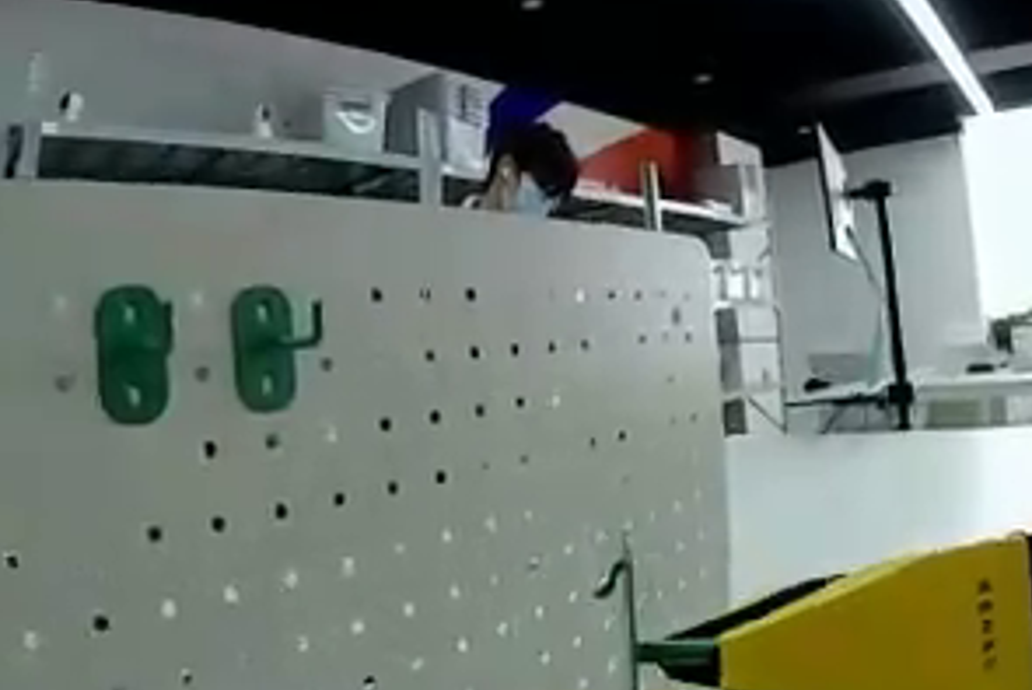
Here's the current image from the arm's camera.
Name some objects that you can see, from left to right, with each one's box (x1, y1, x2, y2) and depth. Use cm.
1. metal shelf: [10, 123, 423, 203]; 168.5 cm
2. green plastic hook: [91, 284, 175, 424]; 20.5 cm
3. green plastic hook: [231, 284, 325, 413]; 24.5 cm
4. monitor on stand: [812, 126, 913, 431]; 211.0 cm

